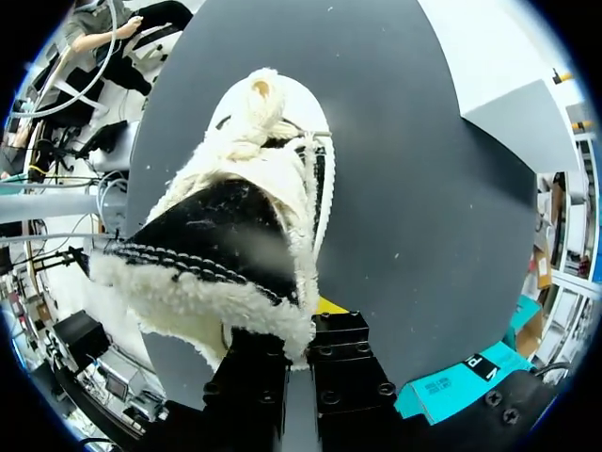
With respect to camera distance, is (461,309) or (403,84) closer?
(403,84)

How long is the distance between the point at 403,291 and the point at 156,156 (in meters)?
0.289

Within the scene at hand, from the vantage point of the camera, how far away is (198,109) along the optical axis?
154 millimetres

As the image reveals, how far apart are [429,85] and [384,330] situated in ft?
0.948

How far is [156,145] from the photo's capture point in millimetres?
154

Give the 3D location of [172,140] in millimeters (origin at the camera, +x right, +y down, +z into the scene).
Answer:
(-129, -82, 155)

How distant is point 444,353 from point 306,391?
20.7 centimetres

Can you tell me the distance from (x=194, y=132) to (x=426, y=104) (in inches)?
9.68

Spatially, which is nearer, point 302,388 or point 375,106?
point 375,106

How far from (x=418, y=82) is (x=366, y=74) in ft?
0.224

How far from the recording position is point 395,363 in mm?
185

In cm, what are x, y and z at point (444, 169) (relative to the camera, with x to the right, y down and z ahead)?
(15.1, -5.8, 16.7)

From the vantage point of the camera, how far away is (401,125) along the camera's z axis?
16.2 cm

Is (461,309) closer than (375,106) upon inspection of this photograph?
No

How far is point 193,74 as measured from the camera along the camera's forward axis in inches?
5.88

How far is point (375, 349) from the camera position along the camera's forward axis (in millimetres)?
181

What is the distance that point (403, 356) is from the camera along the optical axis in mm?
185

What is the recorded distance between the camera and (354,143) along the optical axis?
0.162 meters

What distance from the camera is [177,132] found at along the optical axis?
154 mm

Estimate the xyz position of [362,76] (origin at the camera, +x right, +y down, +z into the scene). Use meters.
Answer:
(0.061, -0.149, 0.156)
